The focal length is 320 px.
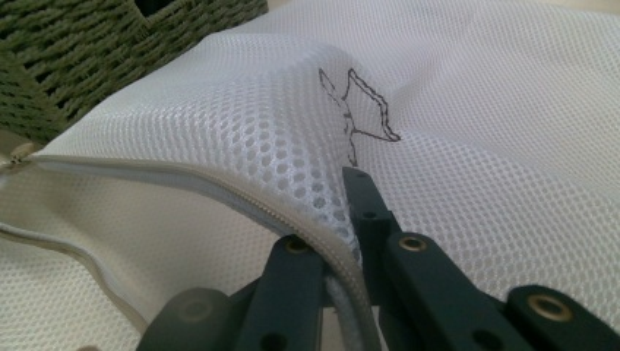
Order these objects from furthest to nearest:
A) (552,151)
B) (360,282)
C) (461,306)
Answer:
(552,151)
(360,282)
(461,306)

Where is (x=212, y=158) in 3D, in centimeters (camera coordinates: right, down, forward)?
(-2.7, -0.5, 9.0)

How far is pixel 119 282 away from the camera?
158mm

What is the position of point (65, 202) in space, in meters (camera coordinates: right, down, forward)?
(-0.138, 0.015, 0.178)

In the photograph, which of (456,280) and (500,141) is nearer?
(456,280)

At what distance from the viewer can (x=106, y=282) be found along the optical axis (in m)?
0.158

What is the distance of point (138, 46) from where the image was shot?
251 mm

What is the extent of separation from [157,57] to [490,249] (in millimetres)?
280

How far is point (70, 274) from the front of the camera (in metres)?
0.164

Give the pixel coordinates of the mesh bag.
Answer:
(475,146)

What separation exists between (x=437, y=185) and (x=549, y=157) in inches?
3.69

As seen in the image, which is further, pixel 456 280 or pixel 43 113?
pixel 43 113

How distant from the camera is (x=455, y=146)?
19.3 centimetres

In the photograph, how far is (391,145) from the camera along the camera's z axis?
0.202 meters

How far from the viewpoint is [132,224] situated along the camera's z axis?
0.174 metres

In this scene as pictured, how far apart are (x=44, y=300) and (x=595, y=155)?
1.081 feet

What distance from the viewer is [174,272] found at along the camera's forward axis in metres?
0.160

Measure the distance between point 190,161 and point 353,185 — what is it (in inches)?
1.90
